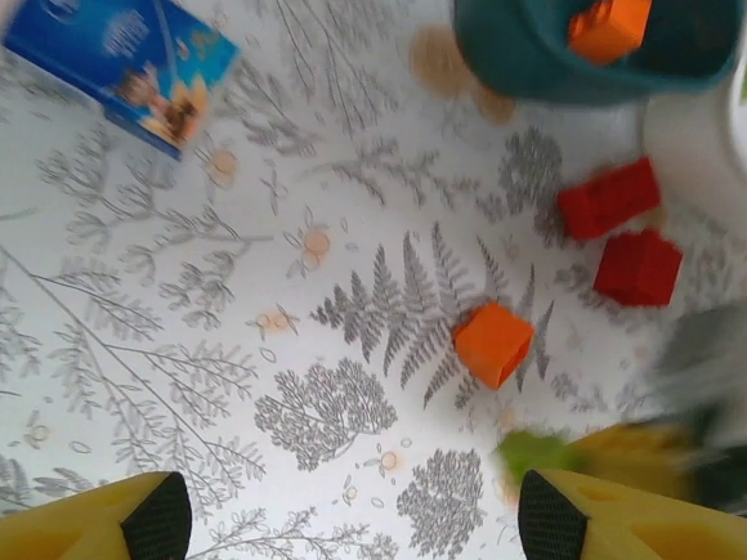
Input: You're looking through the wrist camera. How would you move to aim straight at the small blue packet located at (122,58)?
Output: left 0.089m, up 0.075m
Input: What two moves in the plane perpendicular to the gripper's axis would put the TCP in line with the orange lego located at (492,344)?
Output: right 0.076m, down 0.060m
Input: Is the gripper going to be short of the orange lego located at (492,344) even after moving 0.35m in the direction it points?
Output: no
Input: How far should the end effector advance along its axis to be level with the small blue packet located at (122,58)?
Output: roughly 0.147m
